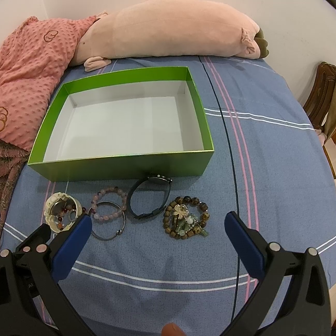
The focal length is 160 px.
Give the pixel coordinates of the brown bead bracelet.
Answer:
[186,218]

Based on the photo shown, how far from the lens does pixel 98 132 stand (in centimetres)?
28.4

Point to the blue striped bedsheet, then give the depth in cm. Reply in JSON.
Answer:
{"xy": [278, 160], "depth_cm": 26.5}

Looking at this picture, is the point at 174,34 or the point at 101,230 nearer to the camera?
the point at 101,230

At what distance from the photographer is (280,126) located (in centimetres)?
30.5

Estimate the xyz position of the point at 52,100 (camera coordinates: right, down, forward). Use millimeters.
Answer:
(-319, -192, 325)

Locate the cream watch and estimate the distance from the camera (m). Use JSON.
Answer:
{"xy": [61, 212], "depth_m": 0.208}

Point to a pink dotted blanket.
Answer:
(19, 90)

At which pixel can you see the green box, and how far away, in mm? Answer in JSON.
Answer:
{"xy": [120, 168], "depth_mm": 207}

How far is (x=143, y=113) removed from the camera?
0.995 feet

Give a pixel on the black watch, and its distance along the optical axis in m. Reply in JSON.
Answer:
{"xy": [150, 197], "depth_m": 0.233}

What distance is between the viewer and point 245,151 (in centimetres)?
27.3

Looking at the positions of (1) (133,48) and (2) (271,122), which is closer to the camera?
(2) (271,122)

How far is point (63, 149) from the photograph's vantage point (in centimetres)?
26.6

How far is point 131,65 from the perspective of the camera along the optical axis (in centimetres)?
39.7

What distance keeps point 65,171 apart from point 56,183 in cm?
6.5

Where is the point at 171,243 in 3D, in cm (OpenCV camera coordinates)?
(0.6, 10.5, 20.4)

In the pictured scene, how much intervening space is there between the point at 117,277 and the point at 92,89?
0.359 metres

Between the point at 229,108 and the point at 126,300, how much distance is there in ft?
1.341

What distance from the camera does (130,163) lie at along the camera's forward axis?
0.642 ft

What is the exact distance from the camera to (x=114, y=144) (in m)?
0.271

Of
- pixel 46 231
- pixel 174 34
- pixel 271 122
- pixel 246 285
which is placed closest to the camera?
pixel 46 231

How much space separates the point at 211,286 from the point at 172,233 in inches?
4.04
